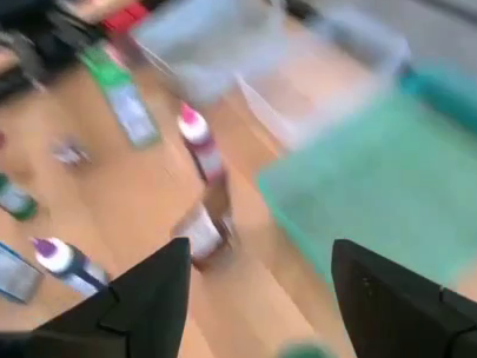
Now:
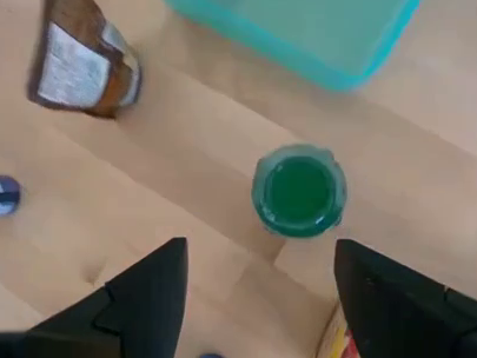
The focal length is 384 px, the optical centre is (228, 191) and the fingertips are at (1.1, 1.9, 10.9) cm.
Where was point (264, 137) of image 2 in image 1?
[297, 328]
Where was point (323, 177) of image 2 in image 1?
out of view
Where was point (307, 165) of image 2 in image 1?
[316, 354]
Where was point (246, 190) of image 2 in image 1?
out of view
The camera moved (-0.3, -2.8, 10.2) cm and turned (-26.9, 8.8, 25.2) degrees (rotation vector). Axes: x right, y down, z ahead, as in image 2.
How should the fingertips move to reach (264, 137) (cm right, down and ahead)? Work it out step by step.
In image 1: (297, 328)
Lens distortion: small, but the point shifts too little to triangulate reliably
Depth by eye ~ 29.1 cm
Right of the camera = (x - centre x) * depth / focal length = (264 - 228) * 29.1 / 384 = 2.7 cm
Down from the camera = (y - centre y) * depth / focal length = (137 - 191) * 29.1 / 384 = -4.1 cm
Offset = (right, down, depth) - fingertips = (2.7, -4.1, 29.1) - (1.1, 1.9, 10.9) = (1.6, -6.0, 18.2) cm
Between the fingers? no
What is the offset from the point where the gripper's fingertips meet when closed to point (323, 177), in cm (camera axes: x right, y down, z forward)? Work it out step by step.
In image 1: out of view, so can't triangulate
Depth by eye ~ 17.7 cm
Right of the camera = (x - centre x) * depth / focal length = (323 - 228) * 17.7 / 384 = 4.4 cm
Down from the camera = (y - centre y) * depth / focal length = (177 - 191) * 17.7 / 384 = -0.6 cm
Offset = (right, down, depth) - fingertips = (4.4, -0.6, 17.7) - (1.1, 1.9, 10.9) = (3.3, -2.5, 6.8) cm
Between the fingers? no
